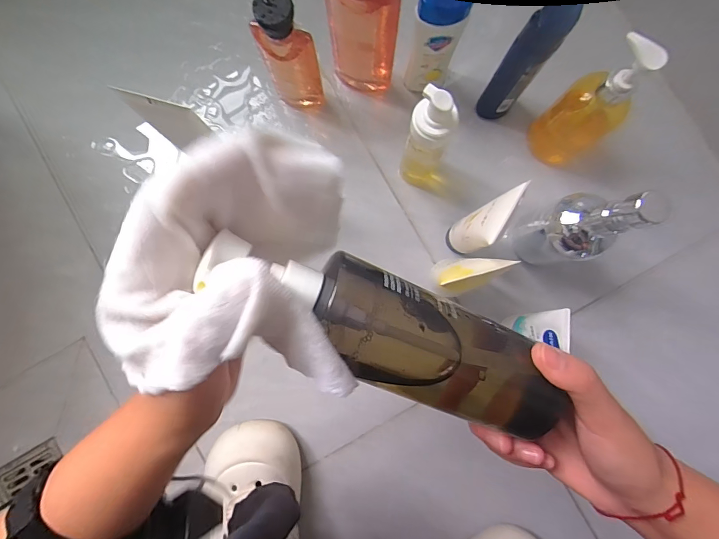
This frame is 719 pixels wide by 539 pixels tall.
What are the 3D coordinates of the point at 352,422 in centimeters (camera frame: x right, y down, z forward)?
(-0.9, 20.4, 49.7)

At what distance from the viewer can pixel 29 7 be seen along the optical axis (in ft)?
1.767

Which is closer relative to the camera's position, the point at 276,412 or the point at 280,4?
the point at 280,4

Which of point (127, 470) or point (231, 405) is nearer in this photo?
point (127, 470)

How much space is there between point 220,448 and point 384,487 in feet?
0.693

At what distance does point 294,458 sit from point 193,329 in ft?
1.252

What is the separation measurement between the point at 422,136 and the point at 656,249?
371 mm

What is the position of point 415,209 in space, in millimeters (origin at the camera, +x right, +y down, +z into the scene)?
(78, -84, 514)

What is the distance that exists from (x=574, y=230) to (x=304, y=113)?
0.374m

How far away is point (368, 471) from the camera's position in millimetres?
483

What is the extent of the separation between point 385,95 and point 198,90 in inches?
10.53

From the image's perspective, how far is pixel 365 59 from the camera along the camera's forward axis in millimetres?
466

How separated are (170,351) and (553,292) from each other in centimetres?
48.7

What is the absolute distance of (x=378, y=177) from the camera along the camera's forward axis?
510 millimetres

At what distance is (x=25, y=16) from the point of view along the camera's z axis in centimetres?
53.7

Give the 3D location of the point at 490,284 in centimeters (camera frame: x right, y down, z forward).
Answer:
(18.7, 2.2, 53.3)

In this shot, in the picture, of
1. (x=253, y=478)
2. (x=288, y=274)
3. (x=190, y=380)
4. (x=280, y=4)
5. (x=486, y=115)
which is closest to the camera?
(x=190, y=380)

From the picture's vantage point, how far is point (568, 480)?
249 millimetres

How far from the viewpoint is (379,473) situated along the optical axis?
48.0 cm

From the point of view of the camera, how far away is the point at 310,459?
0.498 meters

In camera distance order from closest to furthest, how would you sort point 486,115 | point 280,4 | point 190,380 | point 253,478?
point 190,380, point 280,4, point 253,478, point 486,115

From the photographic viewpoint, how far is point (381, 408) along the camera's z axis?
491 millimetres
